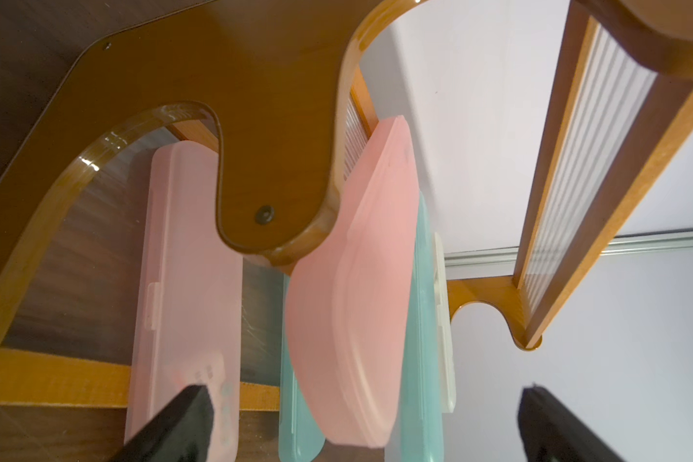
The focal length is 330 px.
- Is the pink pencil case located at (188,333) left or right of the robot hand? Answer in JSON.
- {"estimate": "left"}
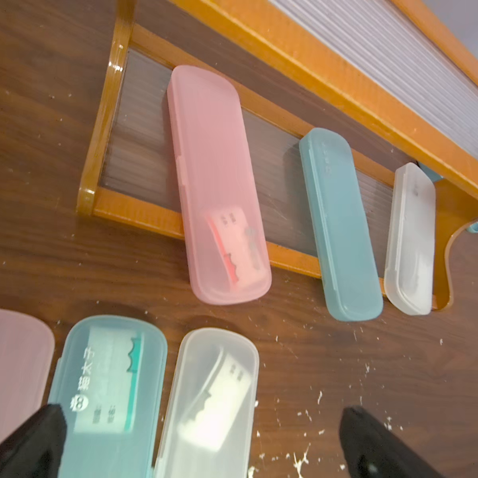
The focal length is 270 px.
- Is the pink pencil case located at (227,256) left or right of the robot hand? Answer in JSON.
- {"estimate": "right"}
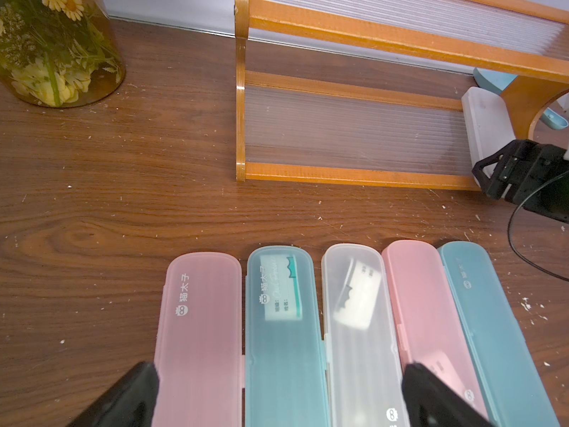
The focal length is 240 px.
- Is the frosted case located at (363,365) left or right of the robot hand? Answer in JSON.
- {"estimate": "right"}
